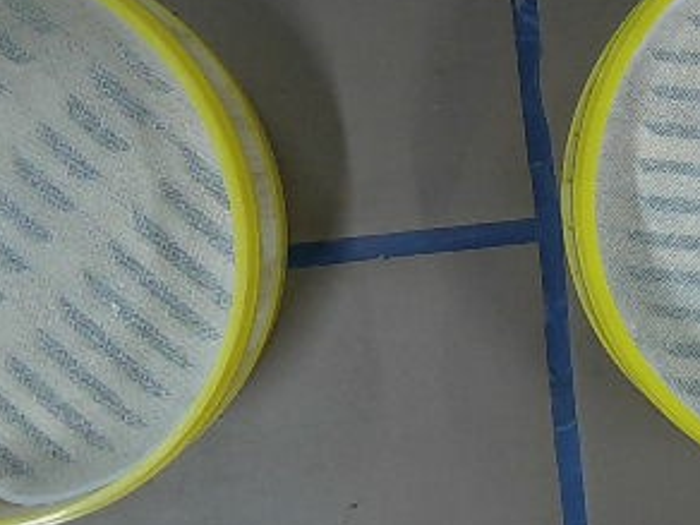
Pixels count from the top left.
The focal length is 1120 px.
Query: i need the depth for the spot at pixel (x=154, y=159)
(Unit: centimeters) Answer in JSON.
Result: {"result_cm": 44.2}
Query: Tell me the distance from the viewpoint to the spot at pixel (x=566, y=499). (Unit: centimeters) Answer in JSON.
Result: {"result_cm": 46.7}
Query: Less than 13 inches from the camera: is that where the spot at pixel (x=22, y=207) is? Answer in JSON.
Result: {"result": false}
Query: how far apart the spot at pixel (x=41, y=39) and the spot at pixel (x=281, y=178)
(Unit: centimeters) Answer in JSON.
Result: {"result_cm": 10.4}
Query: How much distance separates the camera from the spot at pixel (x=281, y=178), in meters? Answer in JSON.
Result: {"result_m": 0.464}
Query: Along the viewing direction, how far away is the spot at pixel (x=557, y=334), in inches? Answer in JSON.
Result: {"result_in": 18.2}
